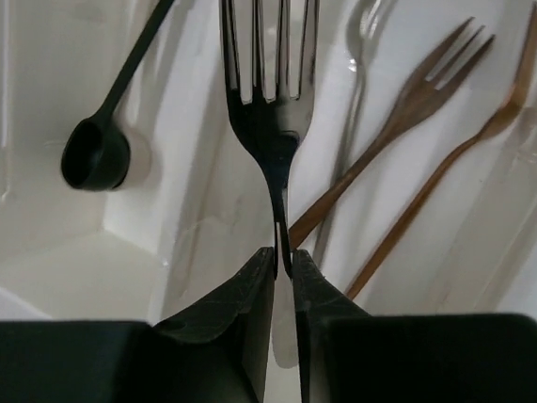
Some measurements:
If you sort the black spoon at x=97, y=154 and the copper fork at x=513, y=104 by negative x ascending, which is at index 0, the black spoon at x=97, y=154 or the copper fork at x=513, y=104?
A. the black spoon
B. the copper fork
B. the copper fork
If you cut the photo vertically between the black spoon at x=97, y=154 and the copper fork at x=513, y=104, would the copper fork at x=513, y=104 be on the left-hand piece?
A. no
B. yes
A. no
